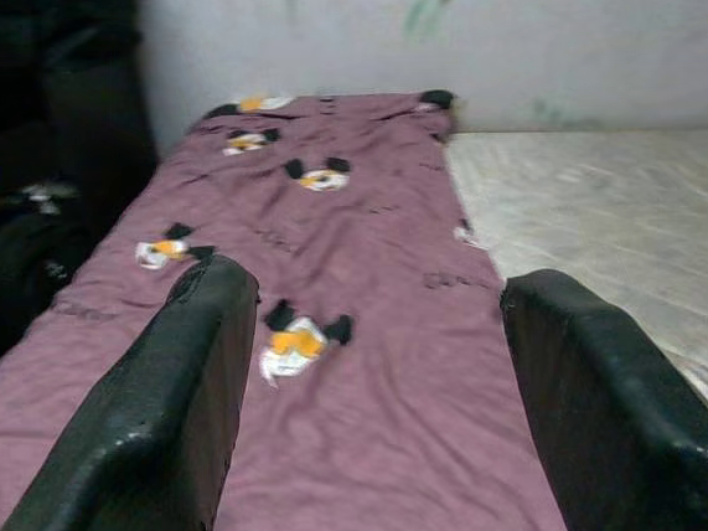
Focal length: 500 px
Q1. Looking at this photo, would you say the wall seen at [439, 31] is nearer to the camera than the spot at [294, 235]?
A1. No

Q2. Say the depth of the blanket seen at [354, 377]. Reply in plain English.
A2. Its depth is about 54.2cm.

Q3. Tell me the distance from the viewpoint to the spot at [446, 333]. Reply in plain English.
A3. About 58.7cm.

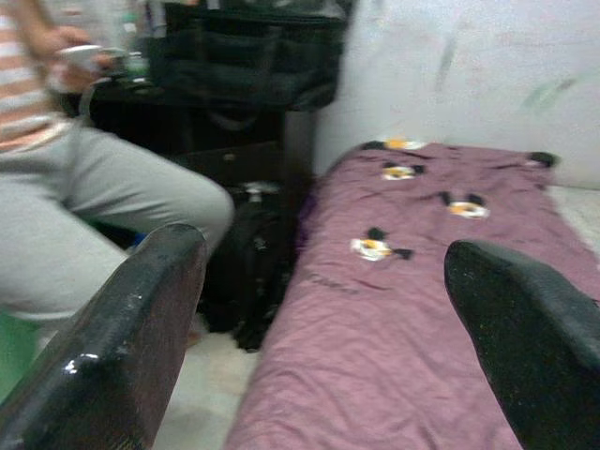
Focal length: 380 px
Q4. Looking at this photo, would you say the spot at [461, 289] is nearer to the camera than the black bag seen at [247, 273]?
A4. Yes

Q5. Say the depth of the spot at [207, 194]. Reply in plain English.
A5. Its depth is about 83.4cm.

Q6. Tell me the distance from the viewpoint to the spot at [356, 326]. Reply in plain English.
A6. About 61.8cm.

